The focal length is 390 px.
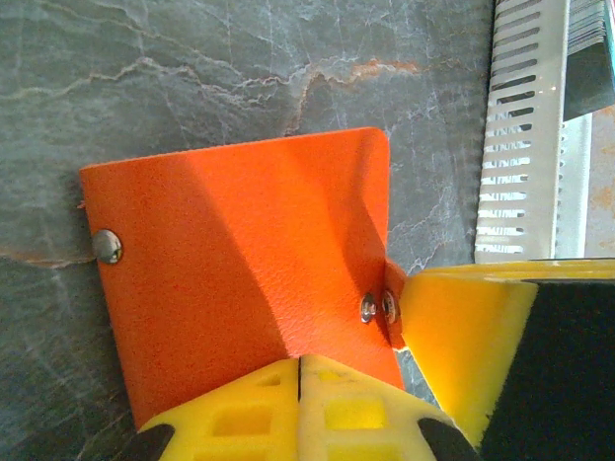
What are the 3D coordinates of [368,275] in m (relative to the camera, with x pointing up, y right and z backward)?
(-0.013, 0.017, -0.111)

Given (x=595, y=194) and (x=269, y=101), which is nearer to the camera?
(x=269, y=101)

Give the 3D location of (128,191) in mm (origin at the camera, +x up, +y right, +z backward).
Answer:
(7, -31, -66)

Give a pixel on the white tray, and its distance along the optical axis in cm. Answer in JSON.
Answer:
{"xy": [518, 124], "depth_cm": 21.7}

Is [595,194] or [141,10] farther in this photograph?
[595,194]

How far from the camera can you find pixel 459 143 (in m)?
0.21

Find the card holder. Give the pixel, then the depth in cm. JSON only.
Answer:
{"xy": [236, 242], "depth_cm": 7.9}

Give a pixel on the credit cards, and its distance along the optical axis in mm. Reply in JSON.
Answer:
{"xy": [590, 65], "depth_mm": 214}

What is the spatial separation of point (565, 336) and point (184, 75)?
9.1 centimetres

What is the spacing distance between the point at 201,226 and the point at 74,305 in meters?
0.03

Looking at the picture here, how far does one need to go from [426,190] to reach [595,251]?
0.53 meters

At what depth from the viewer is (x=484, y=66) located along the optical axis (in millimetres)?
234

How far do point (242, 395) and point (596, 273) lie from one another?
71 millimetres

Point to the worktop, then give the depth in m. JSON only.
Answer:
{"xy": [188, 74], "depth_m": 0.087}

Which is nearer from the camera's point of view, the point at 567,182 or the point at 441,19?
the point at 441,19

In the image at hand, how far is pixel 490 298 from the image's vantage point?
0.245ft

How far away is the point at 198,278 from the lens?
7.5 cm

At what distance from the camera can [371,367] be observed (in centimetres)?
11.4

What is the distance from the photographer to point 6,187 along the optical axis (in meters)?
0.06

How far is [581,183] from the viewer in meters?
0.27

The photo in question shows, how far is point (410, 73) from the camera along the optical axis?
16.5 centimetres
